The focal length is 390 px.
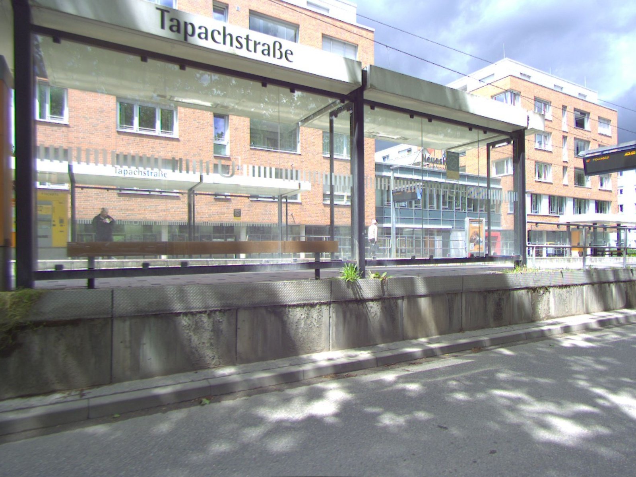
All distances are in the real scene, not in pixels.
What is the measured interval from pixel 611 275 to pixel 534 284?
2921 millimetres

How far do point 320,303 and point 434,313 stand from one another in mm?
1982

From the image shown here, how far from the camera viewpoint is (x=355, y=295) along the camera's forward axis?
5.03 m

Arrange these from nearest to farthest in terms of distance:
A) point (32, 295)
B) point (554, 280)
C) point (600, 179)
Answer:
1. point (32, 295)
2. point (554, 280)
3. point (600, 179)

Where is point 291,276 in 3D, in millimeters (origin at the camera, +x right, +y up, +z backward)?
(-348, -475, -5029)

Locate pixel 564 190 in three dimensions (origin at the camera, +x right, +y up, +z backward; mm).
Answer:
(23647, 4412, -37550)

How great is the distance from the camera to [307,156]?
23.2 m

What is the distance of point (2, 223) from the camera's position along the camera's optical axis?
3438 millimetres

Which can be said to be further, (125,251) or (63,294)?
(125,251)

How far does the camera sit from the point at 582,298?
7889 millimetres

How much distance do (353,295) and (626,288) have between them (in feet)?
24.9

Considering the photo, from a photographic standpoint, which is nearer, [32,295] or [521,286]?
[32,295]

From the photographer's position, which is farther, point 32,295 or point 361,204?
point 361,204

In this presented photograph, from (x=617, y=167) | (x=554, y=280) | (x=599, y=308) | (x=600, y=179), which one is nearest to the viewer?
(x=554, y=280)

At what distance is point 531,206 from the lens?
3593 cm

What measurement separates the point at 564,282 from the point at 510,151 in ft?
8.91

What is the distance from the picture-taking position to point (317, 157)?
23691mm

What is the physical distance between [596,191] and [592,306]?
1587 inches

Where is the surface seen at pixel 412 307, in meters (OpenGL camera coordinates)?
(1.34, -0.95, -5.60)

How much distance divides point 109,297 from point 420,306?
400 centimetres

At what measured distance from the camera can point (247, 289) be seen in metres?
4.28

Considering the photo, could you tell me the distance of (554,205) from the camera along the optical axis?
1458 inches

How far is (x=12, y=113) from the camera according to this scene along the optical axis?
3307 millimetres
